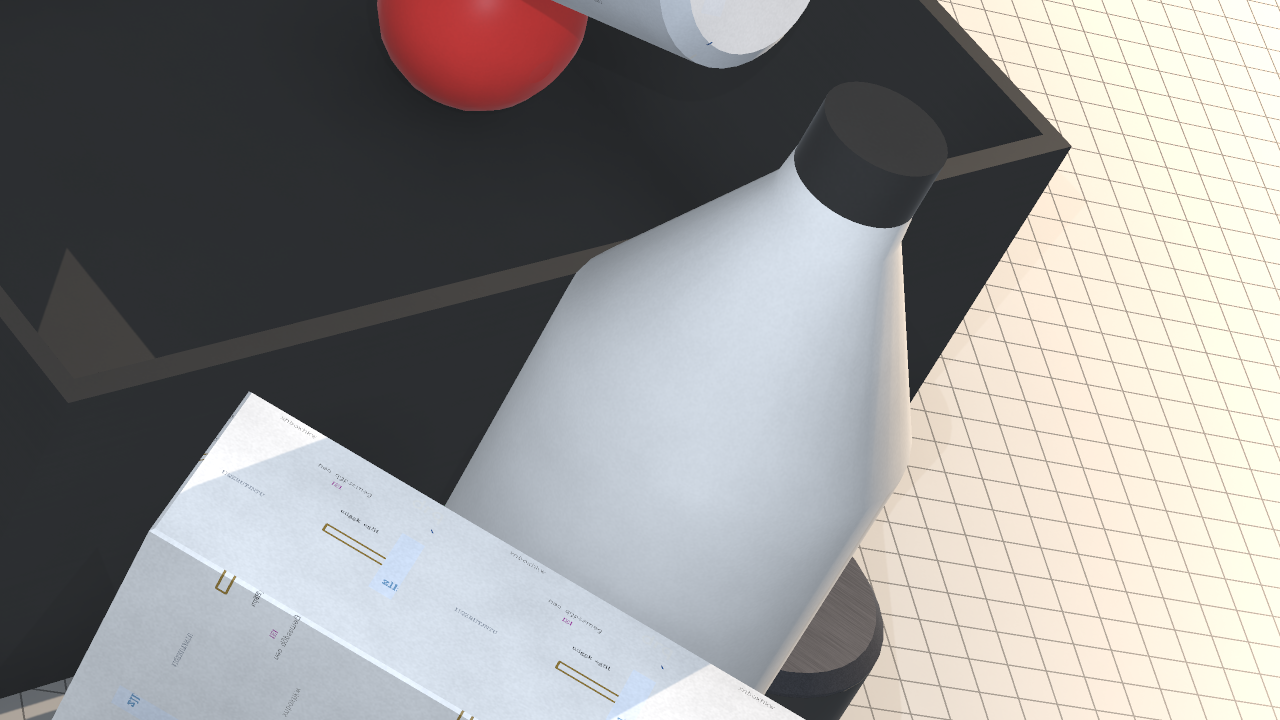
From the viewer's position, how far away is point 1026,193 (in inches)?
60.72

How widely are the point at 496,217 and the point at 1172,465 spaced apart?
232 millimetres

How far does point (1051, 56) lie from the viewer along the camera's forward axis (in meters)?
1.796

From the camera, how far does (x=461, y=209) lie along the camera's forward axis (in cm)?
159.3

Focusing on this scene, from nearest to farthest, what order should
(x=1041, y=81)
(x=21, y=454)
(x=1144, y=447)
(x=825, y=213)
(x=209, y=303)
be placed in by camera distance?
(x=825, y=213)
(x=21, y=454)
(x=209, y=303)
(x=1144, y=447)
(x=1041, y=81)

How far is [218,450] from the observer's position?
1.166 metres

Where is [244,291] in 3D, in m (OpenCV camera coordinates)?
(-0.114, -0.020, 1.522)

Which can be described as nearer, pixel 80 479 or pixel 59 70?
pixel 80 479

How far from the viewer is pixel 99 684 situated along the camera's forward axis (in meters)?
1.166

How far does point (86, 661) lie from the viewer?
116.4cm

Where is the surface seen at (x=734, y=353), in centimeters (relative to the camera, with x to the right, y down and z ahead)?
(2.1, -0.1, 116.3)

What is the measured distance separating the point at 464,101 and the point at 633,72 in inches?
2.71

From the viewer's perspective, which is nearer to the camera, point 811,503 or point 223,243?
point 811,503

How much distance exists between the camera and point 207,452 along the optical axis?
1164mm

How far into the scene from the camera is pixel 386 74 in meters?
1.626

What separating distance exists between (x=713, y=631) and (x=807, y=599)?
24mm

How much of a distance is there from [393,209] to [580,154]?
0.083m
